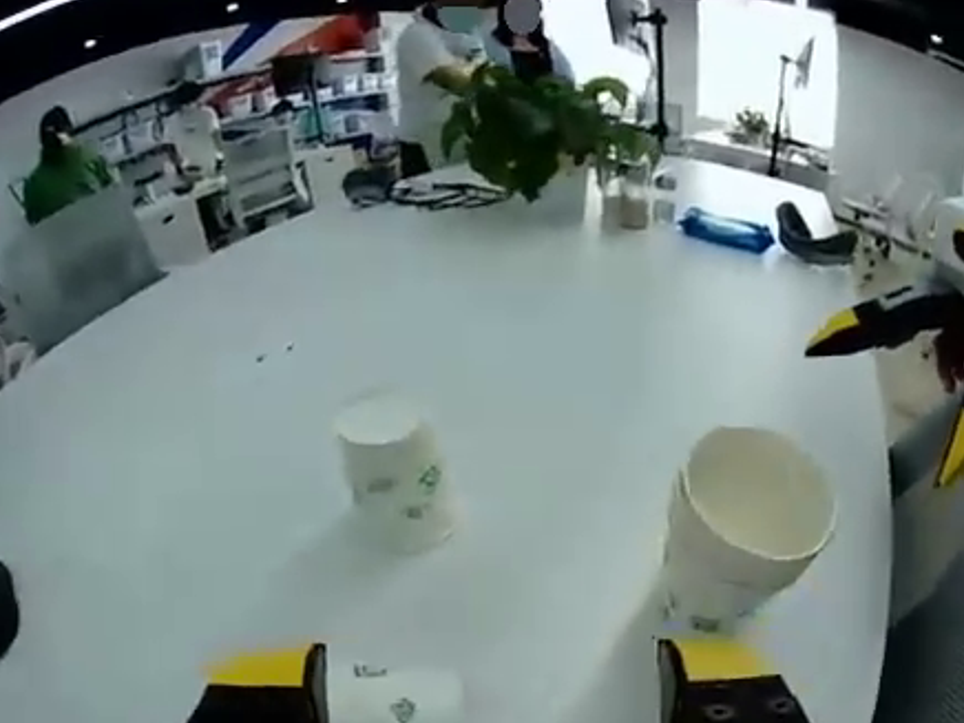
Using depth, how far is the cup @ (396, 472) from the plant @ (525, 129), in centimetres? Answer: 64.2 cm
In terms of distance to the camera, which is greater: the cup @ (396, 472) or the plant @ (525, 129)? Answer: the plant
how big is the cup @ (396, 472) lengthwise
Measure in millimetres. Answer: 99 mm
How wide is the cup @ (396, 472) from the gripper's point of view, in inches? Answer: 2.1 in
